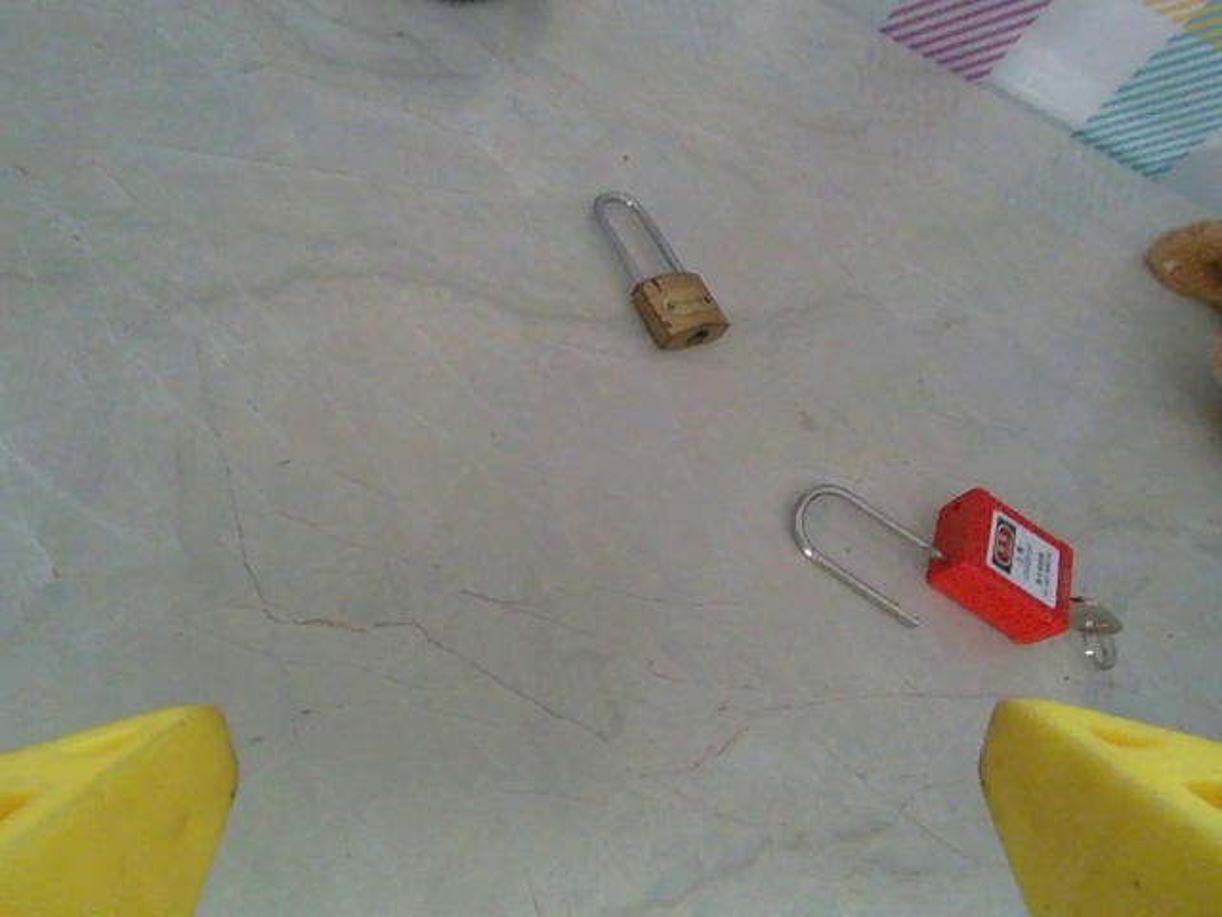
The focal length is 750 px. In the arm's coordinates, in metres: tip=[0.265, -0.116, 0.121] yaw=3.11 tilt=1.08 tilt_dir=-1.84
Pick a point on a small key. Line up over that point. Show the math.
Small key: pixel (1093, 627)
Where the gripper would land: (422, 837)
Offset right in the picture ≈ 0.240 m
Offset up in the picture ≈ 0.078 m
Picture right, in the arm's axes = (cos(yaw), sin(yaw)) = (cos(3.11), sin(3.11)) = (-1.000, 0.032)
Picture up, in the arm's axes = (-sin(yaw), cos(yaw)) = (-0.032, -1.000)
Move = offset right * picture right + offset up * picture up = 0.240 * (-1.000, 0.032) + 0.078 * (-0.032, -1.000) = (-0.242, -0.070) m
Target = tip + move = (0.265, -0.116) + (-0.242, -0.070) = (0.023, -0.186) m
Distance to move = sqrt((-0.242)^2 + (-0.070)^2) = 0.252 m
Lined up to begin with (within 0.02 m)? 0.252 >= 0.02, so no
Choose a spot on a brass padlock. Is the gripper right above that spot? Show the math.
Brass padlock: pixel (678, 306)
Where the gripper would land: (422, 837)
Offset right in the picture ≈ 0.067 m
Offset up in the picture ≈ 0.175 m
Picture right, in the arm's axes = (cos(yaw), sin(yaw)) = (cos(3.11), sin(3.11)) = (-1.000, 0.032)
Picture up, in the arm's axes = (-sin(yaw), cos(yaw)) = (-0.032, -1.000)
Move = offset right * picture right + offset up * picture up = 0.067 * (-1.000, 0.032) + 0.175 * (-0.032, -1.000) = (-0.073, -0.173) m
Target = tip + move = (0.265, -0.116) + (-0.073, -0.173) = (0.192, -0.289) m
Distance to move = sqrt((-0.073)^2 + (-0.173)^2) = 0.188 m
Lined up (within 0.02 m)? 0.188 >= 0.02, so no
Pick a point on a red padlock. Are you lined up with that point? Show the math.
Red padlock: pixel (1003, 564)
Where the gripper would land: (422, 837)
Offset right in the picture ≈ 0.187 m
Offset up in the picture ≈ 0.090 m
Picture right, in the arm's axes = (cos(yaw), sin(yaw)) = (cos(3.11), sin(3.11)) = (-1.000, 0.032)
Picture up, in the arm's axes = (-sin(yaw), cos(yaw)) = (-0.032, -1.000)
Move = offset right * picture right + offset up * picture up = 0.187 * (-1.000, 0.032) + 0.090 * (-0.032, -1.000) = (-0.190, -0.084) m
Target = tip + move = (0.265, -0.116) + (-0.190, -0.084) = (0.075, -0.200) m
Distance to move = sqrt((-0.190)^2 + (-0.084)^2) = 0.208 m
Lined up (within 0.02 m)? 0.208 >= 0.02, so no
